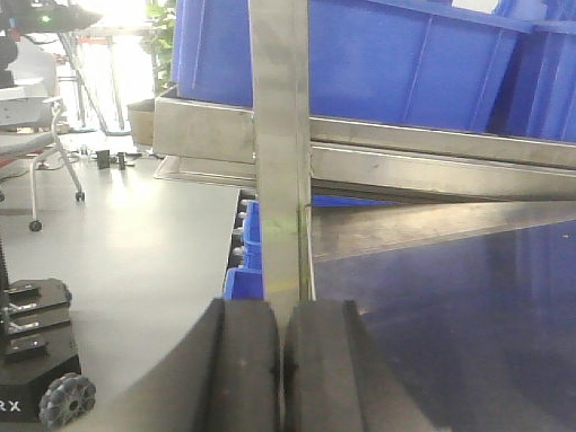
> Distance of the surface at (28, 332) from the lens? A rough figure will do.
about 1.6 m
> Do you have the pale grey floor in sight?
yes
